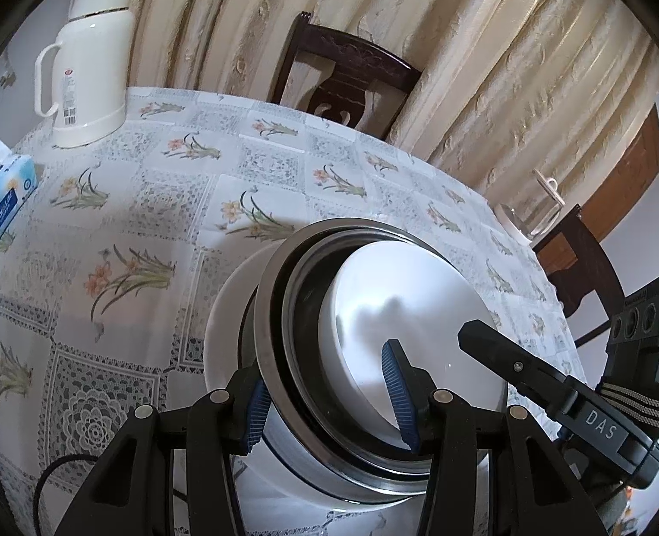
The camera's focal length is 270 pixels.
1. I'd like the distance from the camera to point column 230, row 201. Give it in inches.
9.9 inches
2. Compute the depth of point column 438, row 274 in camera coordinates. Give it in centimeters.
16.2 centimeters
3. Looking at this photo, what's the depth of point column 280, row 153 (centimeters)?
34.6 centimeters
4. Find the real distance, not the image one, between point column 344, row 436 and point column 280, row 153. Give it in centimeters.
35.2 centimeters
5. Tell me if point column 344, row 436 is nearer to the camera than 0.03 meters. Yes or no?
No
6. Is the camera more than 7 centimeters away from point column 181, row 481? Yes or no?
Yes
